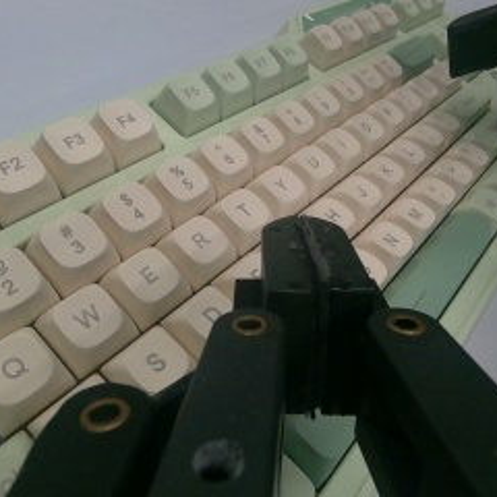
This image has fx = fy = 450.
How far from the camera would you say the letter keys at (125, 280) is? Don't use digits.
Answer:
Eleven centimetres
